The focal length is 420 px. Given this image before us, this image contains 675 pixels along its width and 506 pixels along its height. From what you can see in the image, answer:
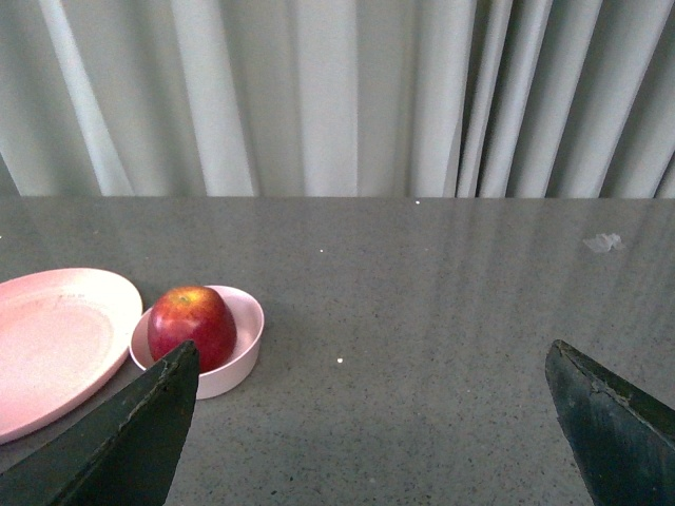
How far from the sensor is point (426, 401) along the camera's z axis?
365 mm

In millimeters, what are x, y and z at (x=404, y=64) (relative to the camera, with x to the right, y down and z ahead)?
(97, -281, 608)

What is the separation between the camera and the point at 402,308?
1.539 ft

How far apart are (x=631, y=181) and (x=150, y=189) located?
812 millimetres

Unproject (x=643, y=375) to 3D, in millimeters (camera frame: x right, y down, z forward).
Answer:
(286, 110, 388)

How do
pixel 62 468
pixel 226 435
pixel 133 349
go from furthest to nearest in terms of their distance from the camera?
pixel 133 349 > pixel 226 435 > pixel 62 468

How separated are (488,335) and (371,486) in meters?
0.204

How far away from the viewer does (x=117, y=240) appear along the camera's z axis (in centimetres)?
59.7

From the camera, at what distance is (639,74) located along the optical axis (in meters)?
0.572

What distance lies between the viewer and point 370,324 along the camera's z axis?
0.447m

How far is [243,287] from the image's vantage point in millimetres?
503

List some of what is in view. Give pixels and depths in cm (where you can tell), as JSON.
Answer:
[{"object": "small whitish scrap", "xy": [603, 244], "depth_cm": 59.0}, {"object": "bowl", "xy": [246, 348]}, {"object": "apple", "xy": [191, 322], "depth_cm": 35.0}, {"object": "plate", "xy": [53, 348], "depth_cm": 41.3}]

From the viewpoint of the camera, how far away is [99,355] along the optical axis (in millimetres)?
404

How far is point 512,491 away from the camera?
11.74 inches

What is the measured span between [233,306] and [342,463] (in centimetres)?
18.9

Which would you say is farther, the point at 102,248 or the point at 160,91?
the point at 160,91

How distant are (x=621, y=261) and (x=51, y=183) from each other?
91.2cm

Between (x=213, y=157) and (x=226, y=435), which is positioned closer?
(x=226, y=435)
